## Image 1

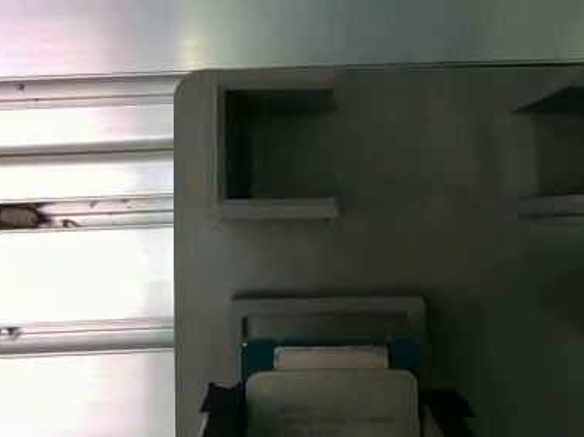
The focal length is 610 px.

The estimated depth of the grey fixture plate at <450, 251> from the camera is 8 inches.
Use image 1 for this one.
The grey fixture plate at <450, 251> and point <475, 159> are 1 inch apart.
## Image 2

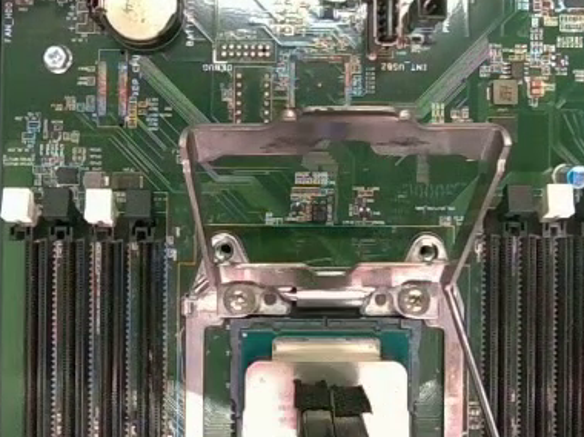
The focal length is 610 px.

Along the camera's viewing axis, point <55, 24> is 7 inches out.
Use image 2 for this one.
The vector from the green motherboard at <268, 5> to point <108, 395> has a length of 5 inches.
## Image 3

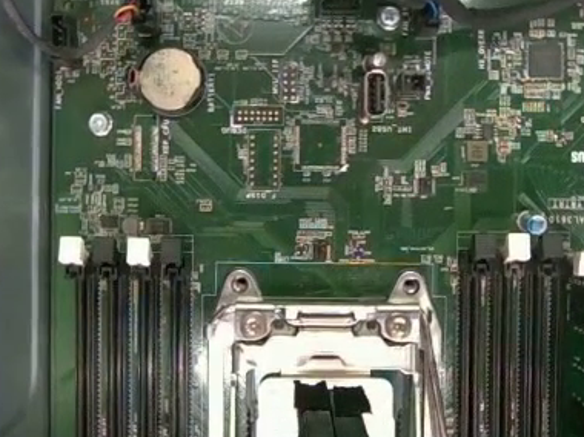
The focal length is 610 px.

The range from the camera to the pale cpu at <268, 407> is 8 inches.
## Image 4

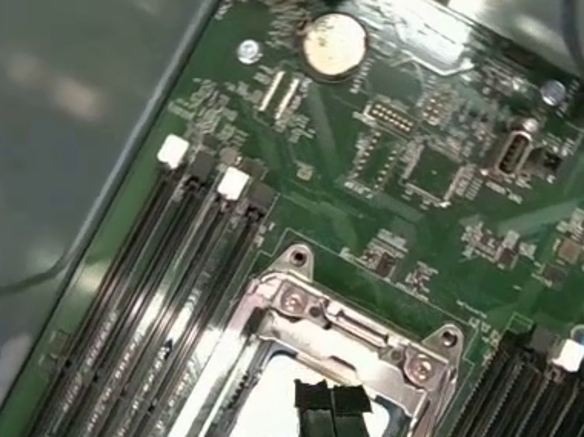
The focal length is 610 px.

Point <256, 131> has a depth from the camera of 8 inches.
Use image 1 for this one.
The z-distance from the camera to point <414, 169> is 8 inches.
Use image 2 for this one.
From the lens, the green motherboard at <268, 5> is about 7 inches away.
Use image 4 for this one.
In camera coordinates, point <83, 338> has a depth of 8 inches.
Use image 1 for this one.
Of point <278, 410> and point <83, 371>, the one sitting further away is point <83, 371>.
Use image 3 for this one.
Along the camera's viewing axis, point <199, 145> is 8 inches out.
